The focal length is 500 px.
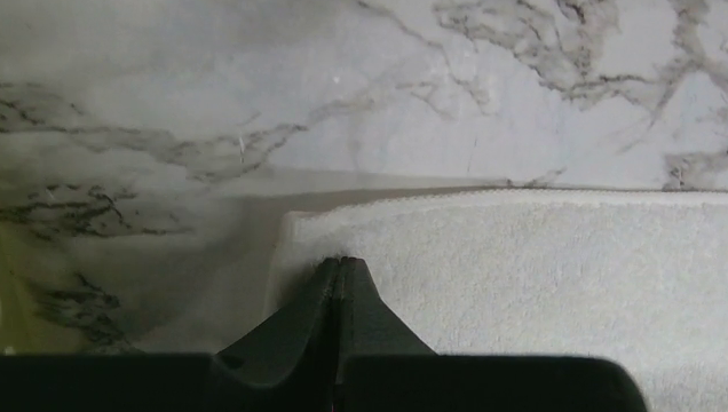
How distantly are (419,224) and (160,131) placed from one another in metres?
0.083

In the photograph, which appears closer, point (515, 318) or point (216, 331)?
point (216, 331)

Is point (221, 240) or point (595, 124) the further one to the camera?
point (595, 124)

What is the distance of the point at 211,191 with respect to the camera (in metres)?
0.134

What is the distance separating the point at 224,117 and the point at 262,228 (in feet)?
0.107

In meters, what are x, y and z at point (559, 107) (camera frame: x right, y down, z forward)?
(0.067, -0.034, 0.169)

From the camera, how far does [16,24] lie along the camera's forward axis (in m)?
0.109

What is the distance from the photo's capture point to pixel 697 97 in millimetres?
192

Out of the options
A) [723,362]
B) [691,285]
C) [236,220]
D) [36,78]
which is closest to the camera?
[36,78]

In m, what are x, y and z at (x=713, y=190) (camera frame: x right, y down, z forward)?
(0.149, -0.007, 0.210)

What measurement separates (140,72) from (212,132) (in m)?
0.022

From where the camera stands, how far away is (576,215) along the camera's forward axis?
0.184 m

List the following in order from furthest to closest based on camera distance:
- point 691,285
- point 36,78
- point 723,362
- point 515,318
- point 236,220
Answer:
1. point 723,362
2. point 691,285
3. point 515,318
4. point 236,220
5. point 36,78

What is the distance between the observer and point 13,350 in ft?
0.380

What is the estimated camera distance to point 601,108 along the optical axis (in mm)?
176

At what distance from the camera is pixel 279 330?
8.9 cm

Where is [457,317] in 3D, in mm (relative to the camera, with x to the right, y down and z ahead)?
(34, 40, 179)

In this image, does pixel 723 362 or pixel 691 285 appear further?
pixel 723 362

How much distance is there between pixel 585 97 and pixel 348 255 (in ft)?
0.325

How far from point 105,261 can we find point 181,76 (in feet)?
0.170

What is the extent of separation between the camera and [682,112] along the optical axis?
0.629ft

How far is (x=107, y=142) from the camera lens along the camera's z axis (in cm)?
12.1

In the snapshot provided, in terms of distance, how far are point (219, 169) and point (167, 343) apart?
0.170ft
